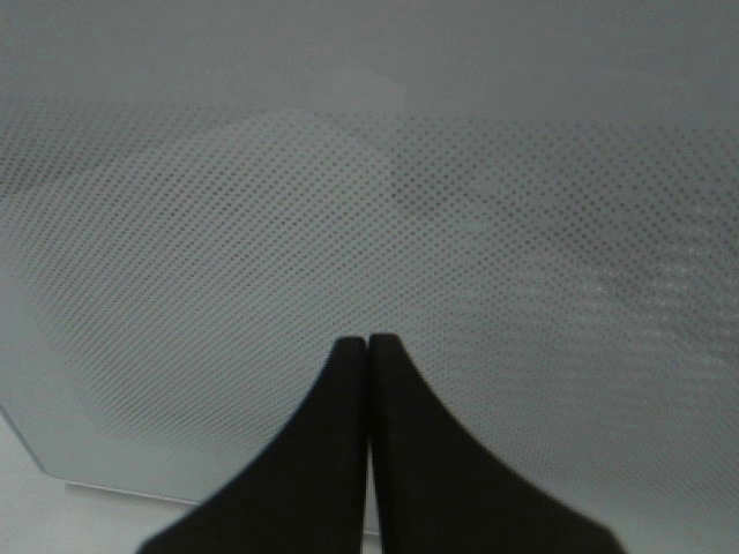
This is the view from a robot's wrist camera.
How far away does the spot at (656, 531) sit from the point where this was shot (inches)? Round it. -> 11 inches
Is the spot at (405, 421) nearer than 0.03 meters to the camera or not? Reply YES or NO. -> NO
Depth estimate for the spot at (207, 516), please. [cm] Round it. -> 6 centimeters
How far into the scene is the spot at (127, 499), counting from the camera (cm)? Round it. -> 28 centimeters
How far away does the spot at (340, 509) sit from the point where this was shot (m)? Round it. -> 0.06 meters
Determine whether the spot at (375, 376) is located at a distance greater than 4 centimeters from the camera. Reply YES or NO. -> YES
